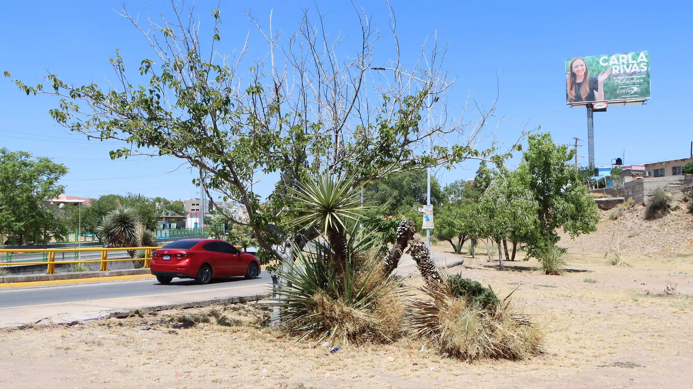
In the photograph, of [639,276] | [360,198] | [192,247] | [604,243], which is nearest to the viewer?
[360,198]

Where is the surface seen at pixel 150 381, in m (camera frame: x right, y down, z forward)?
(-2.21, 2.12, 6.00)

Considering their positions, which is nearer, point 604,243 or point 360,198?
point 360,198

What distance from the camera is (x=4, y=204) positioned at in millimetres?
46156

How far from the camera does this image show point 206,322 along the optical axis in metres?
10.1

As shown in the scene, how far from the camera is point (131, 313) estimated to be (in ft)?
33.6

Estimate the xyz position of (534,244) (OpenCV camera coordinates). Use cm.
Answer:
(936, 250, 2645)

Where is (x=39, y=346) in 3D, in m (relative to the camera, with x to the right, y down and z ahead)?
(-4.27, 2.12, 7.39)

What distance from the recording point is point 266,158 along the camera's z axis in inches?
383

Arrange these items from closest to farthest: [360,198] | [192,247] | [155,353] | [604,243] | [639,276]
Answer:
[155,353], [360,198], [192,247], [639,276], [604,243]

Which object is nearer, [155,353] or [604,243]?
[155,353]

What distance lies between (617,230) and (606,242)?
10.4 ft

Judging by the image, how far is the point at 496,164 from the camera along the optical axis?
33.9 feet

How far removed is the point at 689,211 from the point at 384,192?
3158 cm

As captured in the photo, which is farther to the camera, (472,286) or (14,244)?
(14,244)

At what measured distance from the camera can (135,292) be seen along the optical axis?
49.1 feet

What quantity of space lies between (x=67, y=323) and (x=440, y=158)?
23.7 ft

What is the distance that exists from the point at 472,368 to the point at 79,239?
51701 millimetres

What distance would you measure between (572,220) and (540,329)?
20.5 meters

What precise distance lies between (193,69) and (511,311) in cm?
648

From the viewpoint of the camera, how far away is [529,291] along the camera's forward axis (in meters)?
16.6

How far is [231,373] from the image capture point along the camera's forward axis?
6531mm

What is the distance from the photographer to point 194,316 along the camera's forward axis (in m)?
10.4
